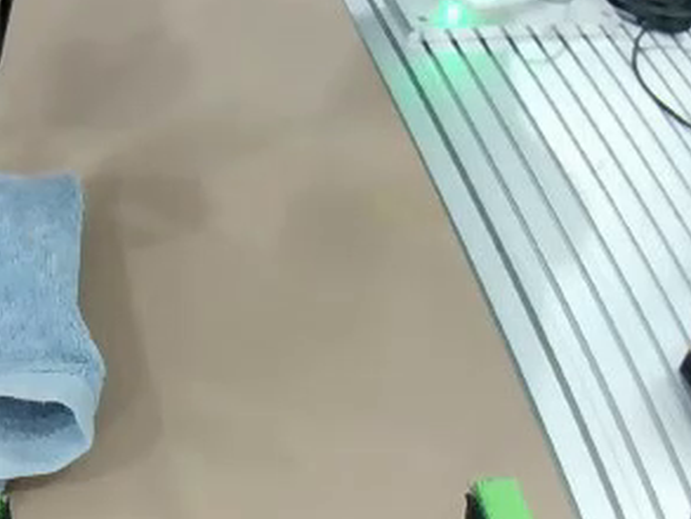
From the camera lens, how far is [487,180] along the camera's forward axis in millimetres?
679

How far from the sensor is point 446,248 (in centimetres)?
44.4

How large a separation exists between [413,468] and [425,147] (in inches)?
14.69

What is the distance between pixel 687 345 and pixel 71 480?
1.531 ft

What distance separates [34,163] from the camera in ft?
1.42

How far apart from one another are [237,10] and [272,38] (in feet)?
0.12

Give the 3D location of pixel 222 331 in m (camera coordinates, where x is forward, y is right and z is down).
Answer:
(0.391, -0.056, 0.033)

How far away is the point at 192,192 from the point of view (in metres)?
0.44

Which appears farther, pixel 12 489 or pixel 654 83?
pixel 654 83

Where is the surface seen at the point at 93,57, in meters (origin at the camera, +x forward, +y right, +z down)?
(0.492, -0.150, -0.123)

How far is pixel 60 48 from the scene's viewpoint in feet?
1.62

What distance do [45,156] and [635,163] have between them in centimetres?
50.5

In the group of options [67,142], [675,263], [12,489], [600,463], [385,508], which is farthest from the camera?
[675,263]

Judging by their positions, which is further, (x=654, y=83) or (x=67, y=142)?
(x=654, y=83)

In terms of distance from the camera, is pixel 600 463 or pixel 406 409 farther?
pixel 600 463

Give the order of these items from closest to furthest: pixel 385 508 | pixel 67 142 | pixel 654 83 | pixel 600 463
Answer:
pixel 385 508 → pixel 67 142 → pixel 600 463 → pixel 654 83

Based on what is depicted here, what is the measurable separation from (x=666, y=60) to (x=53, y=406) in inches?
28.30

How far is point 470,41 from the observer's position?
2.581 ft

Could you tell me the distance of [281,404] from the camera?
1.223 ft

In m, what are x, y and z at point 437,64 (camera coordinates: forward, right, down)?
(0.756, 0.085, -0.174)

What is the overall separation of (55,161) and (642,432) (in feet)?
1.37

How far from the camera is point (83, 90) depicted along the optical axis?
47.3 centimetres

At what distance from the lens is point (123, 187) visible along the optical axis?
0.43 meters
